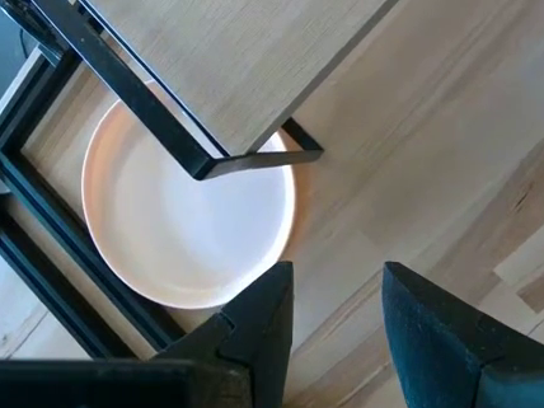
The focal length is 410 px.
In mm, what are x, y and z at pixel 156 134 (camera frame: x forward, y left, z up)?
(158, 43, 26)

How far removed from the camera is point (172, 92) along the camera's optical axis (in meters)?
0.191

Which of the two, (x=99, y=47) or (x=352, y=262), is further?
(x=352, y=262)

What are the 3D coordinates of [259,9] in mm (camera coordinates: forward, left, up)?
(175, 5, 82)

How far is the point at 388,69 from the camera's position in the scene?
0.297 m

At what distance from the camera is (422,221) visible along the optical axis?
0.975ft

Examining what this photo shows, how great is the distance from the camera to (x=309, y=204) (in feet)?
1.059

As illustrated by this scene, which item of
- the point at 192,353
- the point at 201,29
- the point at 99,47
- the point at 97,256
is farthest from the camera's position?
the point at 97,256

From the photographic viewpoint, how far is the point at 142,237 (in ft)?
1.216

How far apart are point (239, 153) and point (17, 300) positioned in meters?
0.354

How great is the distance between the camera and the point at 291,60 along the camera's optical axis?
0.564 ft

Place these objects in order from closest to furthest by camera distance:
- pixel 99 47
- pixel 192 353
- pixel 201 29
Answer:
pixel 192 353 < pixel 99 47 < pixel 201 29

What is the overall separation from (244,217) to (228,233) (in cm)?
2.0

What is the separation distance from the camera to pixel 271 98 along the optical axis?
176 millimetres

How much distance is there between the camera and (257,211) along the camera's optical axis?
0.336 meters

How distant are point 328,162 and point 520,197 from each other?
14.0 cm

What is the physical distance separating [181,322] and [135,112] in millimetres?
250

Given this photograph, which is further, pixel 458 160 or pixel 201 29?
pixel 458 160

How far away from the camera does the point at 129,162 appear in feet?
1.212

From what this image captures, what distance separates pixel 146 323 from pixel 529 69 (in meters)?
0.354

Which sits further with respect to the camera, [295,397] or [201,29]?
[295,397]

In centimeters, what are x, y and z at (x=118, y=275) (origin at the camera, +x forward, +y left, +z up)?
(35.7, 12.8, -6.0)

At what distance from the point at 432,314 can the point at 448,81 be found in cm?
25.7
